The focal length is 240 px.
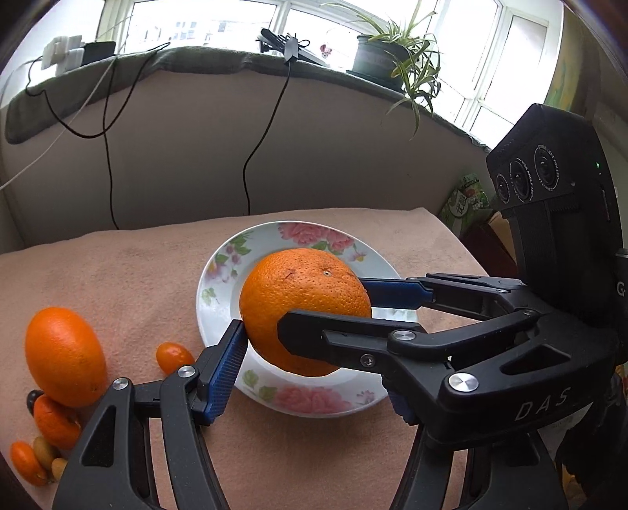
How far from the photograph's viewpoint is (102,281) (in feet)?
0.531

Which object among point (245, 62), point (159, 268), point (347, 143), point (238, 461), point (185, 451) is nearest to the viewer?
point (185, 451)

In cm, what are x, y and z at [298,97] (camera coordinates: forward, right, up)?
(31.7, -1.6, 25.8)

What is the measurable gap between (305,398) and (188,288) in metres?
0.132

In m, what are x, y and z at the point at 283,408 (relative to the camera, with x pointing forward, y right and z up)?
(0.118, -0.014, -0.084)

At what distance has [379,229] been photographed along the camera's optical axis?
0.332m

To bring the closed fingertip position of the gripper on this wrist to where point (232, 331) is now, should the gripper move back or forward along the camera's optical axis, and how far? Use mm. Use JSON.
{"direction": "back", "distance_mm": 31}

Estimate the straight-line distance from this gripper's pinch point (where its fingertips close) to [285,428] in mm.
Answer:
80

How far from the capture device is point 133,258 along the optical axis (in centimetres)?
19.0

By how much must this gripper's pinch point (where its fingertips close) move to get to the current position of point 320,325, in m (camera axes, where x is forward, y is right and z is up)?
(-0.048, 0.004, 0.012)

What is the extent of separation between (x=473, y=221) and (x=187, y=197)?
32.90 inches

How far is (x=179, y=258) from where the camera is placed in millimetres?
208

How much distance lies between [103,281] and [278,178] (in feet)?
1.082

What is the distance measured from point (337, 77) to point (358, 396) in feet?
1.413

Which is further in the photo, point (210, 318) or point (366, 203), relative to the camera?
point (366, 203)

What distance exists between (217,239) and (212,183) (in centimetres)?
17.1

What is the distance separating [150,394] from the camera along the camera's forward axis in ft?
0.197

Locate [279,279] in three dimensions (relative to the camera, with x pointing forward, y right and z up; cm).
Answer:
(10.6, -1.3, -0.8)

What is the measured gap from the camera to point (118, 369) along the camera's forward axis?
122mm

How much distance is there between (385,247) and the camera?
1.005ft

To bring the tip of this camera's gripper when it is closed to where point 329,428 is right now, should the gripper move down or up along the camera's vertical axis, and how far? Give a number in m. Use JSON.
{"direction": "down", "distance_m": 0.082}

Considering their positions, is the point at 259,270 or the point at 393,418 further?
the point at 393,418

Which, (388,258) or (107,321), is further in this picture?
(388,258)

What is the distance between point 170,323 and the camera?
16.3 centimetres

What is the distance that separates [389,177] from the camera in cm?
53.9

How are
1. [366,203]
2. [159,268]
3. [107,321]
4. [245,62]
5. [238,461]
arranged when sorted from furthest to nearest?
[366,203]
[245,62]
[159,268]
[107,321]
[238,461]

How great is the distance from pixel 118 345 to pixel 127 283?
0.061m
